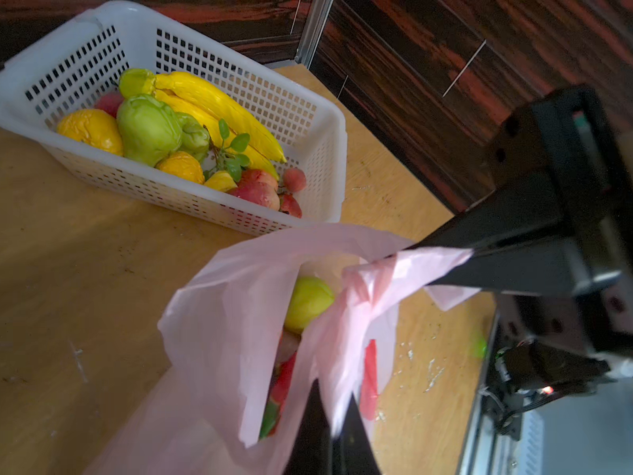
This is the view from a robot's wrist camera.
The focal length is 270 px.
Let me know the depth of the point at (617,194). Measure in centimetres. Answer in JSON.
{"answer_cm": 9.2}
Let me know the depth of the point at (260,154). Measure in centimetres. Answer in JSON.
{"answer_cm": 41.9}
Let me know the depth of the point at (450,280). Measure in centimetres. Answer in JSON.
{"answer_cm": 10.6}
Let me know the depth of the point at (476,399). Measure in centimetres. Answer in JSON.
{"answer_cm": 40.3}
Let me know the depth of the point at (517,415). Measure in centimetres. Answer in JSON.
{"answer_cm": 40.1}
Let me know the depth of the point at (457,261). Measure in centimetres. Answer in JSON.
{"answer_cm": 10.3}
